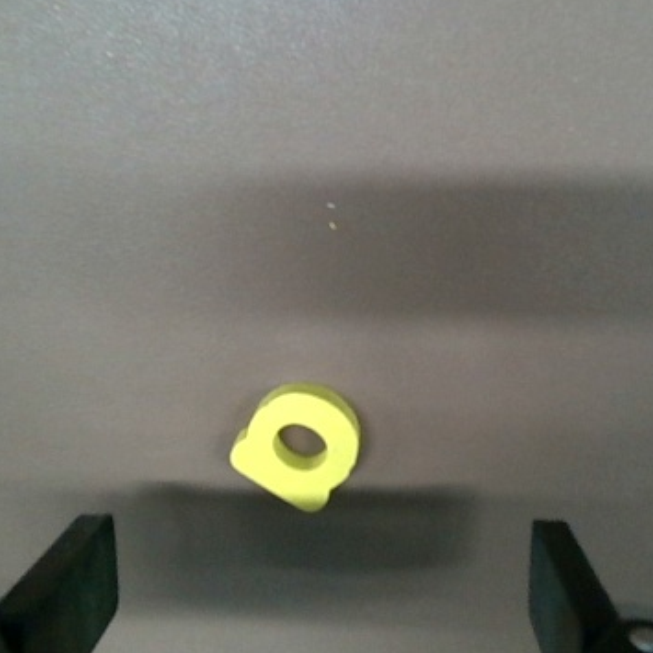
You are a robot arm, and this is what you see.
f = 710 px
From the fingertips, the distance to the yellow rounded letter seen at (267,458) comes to 26 mm.
